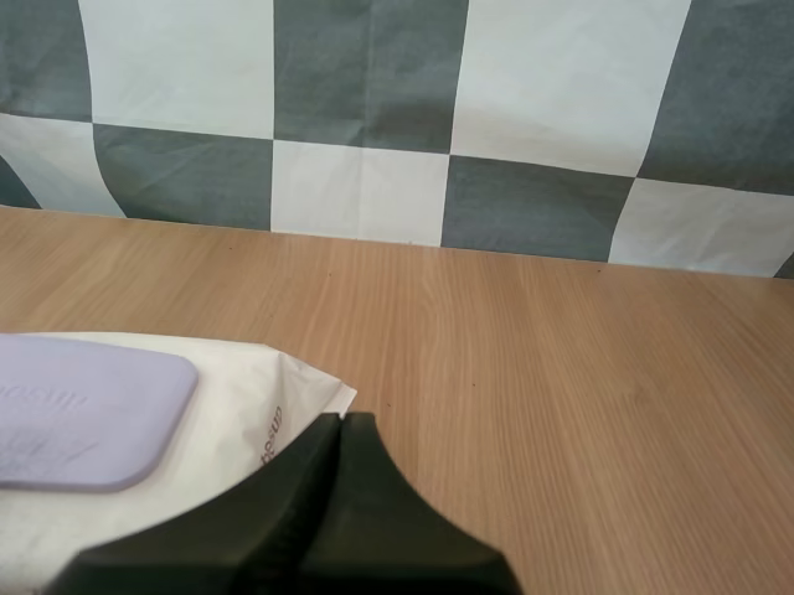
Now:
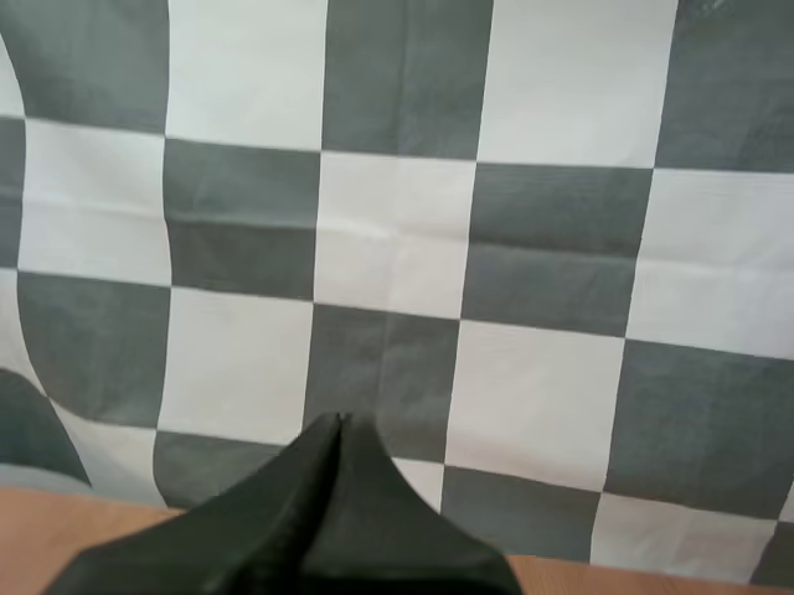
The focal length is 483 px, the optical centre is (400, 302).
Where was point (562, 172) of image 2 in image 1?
out of view
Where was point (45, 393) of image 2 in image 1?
out of view
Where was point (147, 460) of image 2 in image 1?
[91, 163]
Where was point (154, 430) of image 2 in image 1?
[89, 123]
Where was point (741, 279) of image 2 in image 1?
out of view
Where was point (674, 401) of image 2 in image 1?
[755, 42]
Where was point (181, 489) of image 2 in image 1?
[140, 195]
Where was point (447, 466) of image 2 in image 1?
[453, 157]
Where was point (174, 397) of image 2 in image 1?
[106, 79]
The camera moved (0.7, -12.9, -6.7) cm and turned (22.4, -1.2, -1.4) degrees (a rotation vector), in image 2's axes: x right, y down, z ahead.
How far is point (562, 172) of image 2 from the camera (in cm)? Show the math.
In image 1: out of view, so can't triangulate
Estimated depth ≈ 44.5 cm
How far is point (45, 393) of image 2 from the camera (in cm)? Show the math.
In image 1: out of view, so can't triangulate
Estimated depth ≈ 53.2 cm
